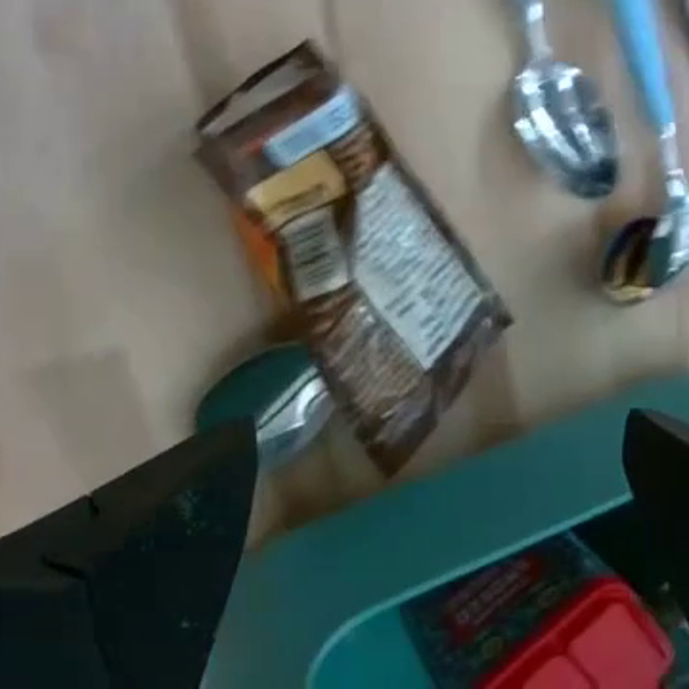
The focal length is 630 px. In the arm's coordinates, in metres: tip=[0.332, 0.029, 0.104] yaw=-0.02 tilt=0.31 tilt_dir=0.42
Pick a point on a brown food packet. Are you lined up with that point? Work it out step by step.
Brown food packet: pixel (389, 299)
Spot straight below the gripper: (349, 334)
Error right in the picture ≈ 0.015 m
Error up in the picture ≈ 0.009 m
Picture right, in the arm's axes = (cos(yaw), sin(yaw)) = (cos(-0.02), sin(-0.02)) = (1.000, -0.020)
Picture up, in the arm's axes = (-sin(yaw), cos(yaw)) = (0.020, 1.000)
Move = error right · picture right + error up · picture up = 0.015 · (1.000, -0.020) + 0.009 · (0.020, 1.000) = (0.015, 0.009) m
New position = tip + move = (0.332, 0.029) + (0.015, 0.009) = (0.347, 0.038) m
Distance to move = √(0.015² + 0.009²) = 0.017 m
Lined up (within 0.02 m)? 0.017 < 0.02, so yes
